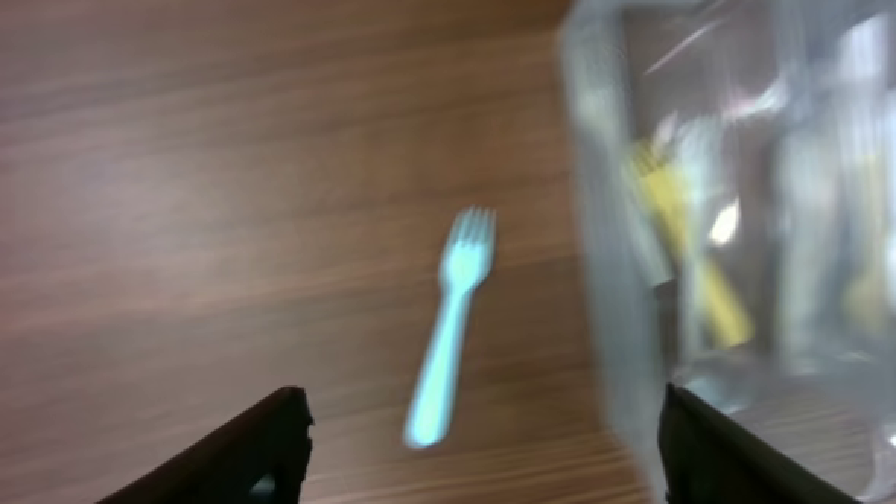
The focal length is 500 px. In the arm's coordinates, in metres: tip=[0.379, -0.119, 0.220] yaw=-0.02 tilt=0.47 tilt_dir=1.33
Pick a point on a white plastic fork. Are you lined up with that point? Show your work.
White plastic fork: at (467, 252)
Where the gripper would land: (445, 287)
Offset right in the picture ~ 0.014 m
Offset up in the picture ~ 0.023 m
Picture right, in the arm's axes = (cos(yaw), sin(yaw)) = (cos(-0.02), sin(-0.02)) = (1.000, -0.020)
Picture up, in the arm's axes = (-sin(yaw), cos(yaw)) = (0.020, 1.000)
Move = offset right * picture right + offset up * picture up = 0.014 * (1.000, -0.020) + 0.023 * (0.020, 1.000) = (0.014, 0.023) m
Goal = tip + move = (0.379, -0.119) + (0.014, 0.023) = (0.393, -0.096) m
Distance to move = sqrt(0.014**2 + 0.023**2) = 0.027 m
Lined up (within 0.02 m)? 0.027 >= 0.02, so no
